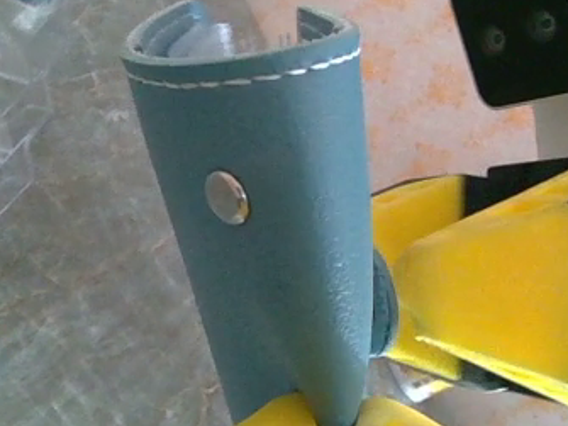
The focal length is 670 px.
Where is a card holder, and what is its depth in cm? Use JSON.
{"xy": [278, 238], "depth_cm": 7.7}
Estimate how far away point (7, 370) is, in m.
0.28
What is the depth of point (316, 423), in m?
0.08
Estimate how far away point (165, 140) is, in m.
0.08
